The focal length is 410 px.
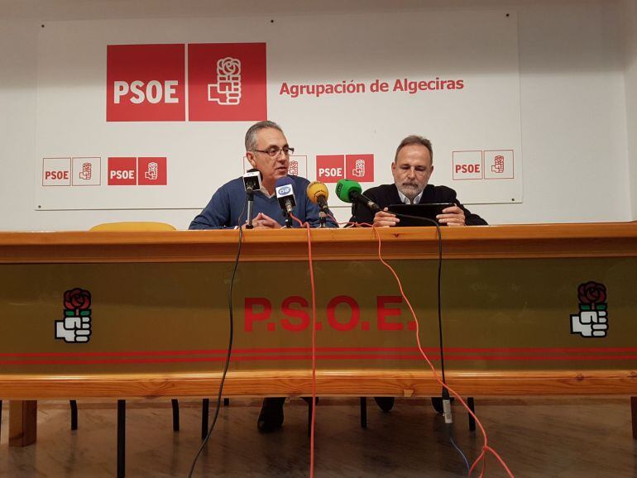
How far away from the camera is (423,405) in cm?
225

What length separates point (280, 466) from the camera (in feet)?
4.75

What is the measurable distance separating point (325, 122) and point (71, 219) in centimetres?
169

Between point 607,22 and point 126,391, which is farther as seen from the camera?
point 607,22

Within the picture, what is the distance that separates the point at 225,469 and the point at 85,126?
2.21 metres

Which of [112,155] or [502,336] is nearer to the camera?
[502,336]

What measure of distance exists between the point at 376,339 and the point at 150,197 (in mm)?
1985

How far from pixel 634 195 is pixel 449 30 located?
4.94 ft

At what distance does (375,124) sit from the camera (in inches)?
101

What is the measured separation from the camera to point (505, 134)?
252cm

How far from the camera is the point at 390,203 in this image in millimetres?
2121

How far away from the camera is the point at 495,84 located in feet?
8.32

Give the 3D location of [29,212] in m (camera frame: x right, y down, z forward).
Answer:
(-1.82, -0.17, 2.58)

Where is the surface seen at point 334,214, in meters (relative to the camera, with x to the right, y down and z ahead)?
(0.10, -0.15, 2.58)

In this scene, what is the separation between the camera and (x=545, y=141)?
2527 mm

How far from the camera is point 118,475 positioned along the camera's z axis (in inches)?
52.4

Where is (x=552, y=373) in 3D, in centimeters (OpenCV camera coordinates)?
(58, 33, 102)

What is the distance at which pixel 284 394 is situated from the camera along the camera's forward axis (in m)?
1.02

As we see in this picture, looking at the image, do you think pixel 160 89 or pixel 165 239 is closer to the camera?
pixel 165 239

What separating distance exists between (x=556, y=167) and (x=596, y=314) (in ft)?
5.89

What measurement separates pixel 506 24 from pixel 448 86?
53 cm
